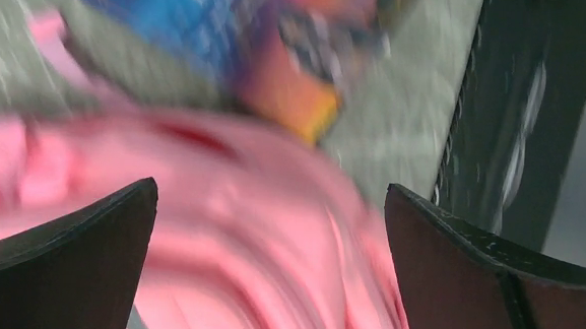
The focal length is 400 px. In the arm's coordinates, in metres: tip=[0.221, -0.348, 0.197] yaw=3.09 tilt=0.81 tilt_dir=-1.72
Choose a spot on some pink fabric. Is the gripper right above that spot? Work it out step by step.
Pink fabric: at (268, 324)
Going straight down, the gripper lands at: (260, 157)
Error right in the image ~ 0.003 m
Error up in the image ~ -0.076 m
Image right, in the arm's axes = (cos(yaw), sin(yaw)) = (cos(3.09), sin(3.09)) = (-0.999, 0.052)
Image up, in the arm's axes = (-sin(yaw), cos(yaw)) = (-0.052, -0.999)
Move = error right * image right + error up * image up = 0.003 * (-0.999, 0.052) + (-0.076) * (-0.052, -0.999) = (0.001, 0.076) m
New position = tip + move = (0.221, -0.348) + (0.001, 0.076) = (0.222, -0.272) m
Distance to move = sqrt(0.001**2 + 0.076**2) = 0.076 m
Lined up (within 0.02 m)? 0.076 >= 0.02, so no
